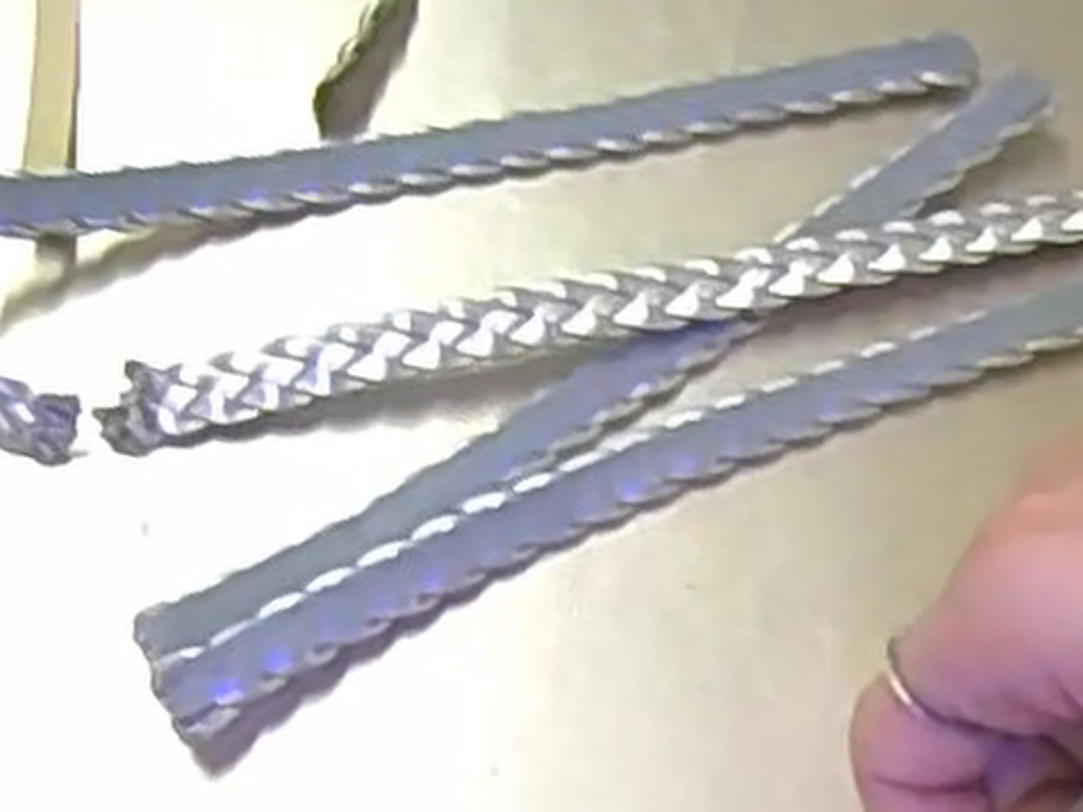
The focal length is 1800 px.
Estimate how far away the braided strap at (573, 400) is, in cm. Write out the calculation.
Edge pixels: (156, 660), (1047, 99)
Physical size ≈ 18.1 cm
Size in pixels = √((1047 − 156)² + (660 − 99)²) = 1053 px
Distance = focal length × physical size ÷ size in pixels = 1800 × 18.1 ÷ 1053 = 30.9 cm
